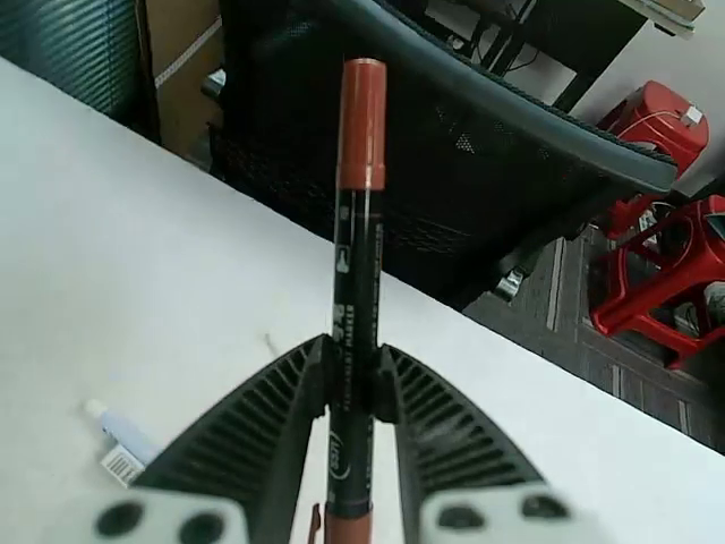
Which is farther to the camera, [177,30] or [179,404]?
[177,30]

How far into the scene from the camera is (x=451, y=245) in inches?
27.63

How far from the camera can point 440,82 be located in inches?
17.24

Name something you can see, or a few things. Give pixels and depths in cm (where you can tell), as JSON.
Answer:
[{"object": "black pen", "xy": [352, 261], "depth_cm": 13.6}, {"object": "dark mesh chair", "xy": [488, 147]}]

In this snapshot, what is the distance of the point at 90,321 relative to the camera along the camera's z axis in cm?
37.6

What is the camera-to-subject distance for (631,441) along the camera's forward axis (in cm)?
51.2

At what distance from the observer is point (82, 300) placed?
1.252 ft

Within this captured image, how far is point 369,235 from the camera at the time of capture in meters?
0.136

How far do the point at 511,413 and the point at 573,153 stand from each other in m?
0.247

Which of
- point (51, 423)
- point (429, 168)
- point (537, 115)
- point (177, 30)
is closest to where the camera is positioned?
point (51, 423)

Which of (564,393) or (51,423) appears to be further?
(564,393)

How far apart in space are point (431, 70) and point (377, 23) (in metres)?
0.057

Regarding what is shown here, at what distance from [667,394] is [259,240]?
66.01 inches

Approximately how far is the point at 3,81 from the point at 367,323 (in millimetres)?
492

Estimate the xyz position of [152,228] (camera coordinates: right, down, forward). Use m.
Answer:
(-0.189, -0.037, 0.436)

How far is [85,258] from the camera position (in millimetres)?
400

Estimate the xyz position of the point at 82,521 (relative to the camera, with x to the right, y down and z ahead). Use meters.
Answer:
(-0.040, 0.034, 0.070)

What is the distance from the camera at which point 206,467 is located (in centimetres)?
8.7
